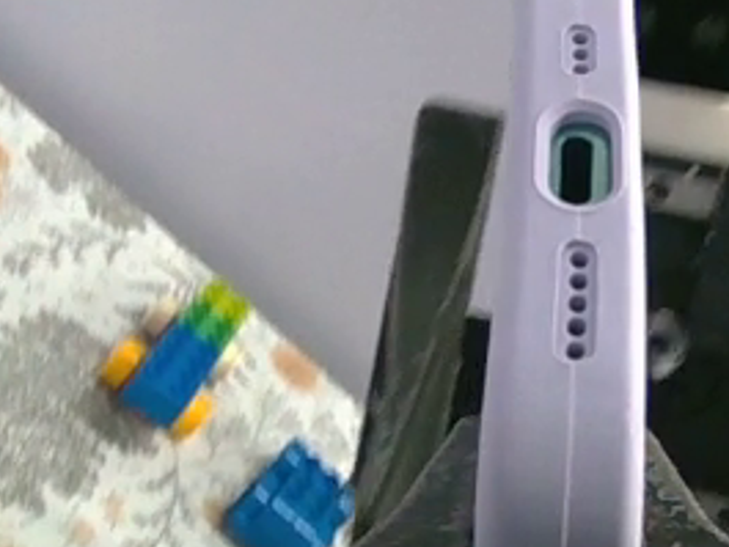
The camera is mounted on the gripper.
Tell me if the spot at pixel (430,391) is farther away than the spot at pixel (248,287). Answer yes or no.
No
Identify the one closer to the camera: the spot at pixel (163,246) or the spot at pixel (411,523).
The spot at pixel (411,523) is nearer the lens.
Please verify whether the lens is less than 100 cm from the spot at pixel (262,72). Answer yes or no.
Yes
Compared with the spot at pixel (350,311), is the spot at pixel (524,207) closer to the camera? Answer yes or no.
Yes
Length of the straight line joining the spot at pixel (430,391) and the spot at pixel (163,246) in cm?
Approximately 61.3 cm.
